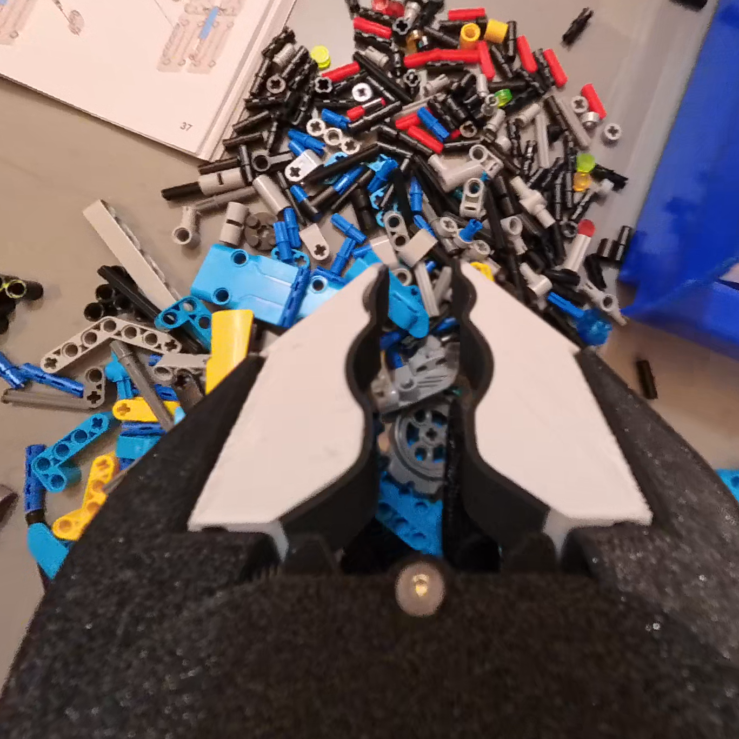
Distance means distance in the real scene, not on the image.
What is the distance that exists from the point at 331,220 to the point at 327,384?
0.10m

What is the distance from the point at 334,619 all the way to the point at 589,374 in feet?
0.20

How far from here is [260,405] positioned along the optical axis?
3.41 inches

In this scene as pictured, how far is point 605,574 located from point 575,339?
0.13 m

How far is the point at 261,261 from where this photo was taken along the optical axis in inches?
6.78

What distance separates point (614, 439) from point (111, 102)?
0.21m

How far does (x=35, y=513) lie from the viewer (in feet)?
0.62

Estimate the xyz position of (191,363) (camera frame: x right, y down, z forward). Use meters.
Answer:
(-0.064, -0.004, 0.172)

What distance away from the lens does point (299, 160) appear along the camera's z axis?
169 millimetres

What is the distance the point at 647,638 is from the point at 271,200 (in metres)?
0.17

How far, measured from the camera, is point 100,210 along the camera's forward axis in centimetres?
17.7

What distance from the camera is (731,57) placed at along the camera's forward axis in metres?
0.13

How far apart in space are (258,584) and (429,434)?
11.5cm

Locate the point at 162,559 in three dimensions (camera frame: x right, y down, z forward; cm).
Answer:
(-2.7, 2.4, 6.7)

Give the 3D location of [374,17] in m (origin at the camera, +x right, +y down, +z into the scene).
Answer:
(0.002, -0.148, 0.164)

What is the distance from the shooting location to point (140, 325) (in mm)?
178

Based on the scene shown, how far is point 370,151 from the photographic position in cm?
16.6

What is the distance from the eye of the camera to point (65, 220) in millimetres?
184
